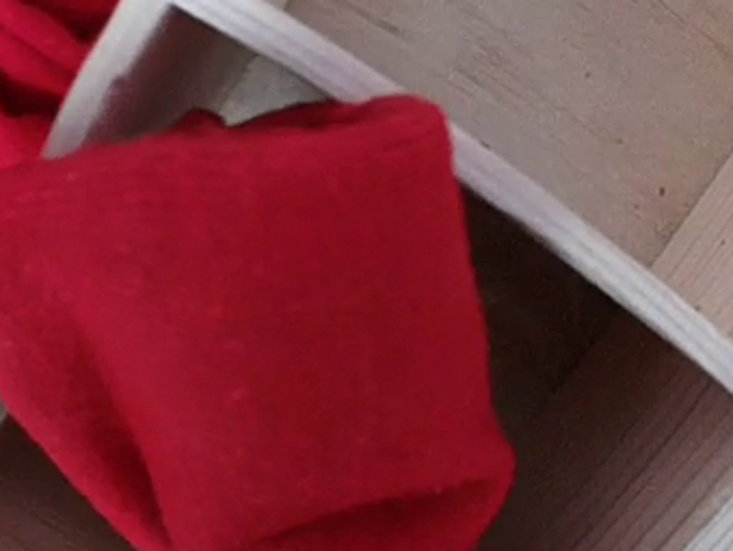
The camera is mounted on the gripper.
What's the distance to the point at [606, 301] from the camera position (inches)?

~4.6 inches

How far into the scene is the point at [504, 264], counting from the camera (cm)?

~11.5 centimetres

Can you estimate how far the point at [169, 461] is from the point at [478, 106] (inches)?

~2.8 inches

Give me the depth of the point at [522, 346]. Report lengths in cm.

~11.8 centimetres

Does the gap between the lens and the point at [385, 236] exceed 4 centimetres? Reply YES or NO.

YES

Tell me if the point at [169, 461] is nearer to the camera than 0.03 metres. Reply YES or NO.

NO

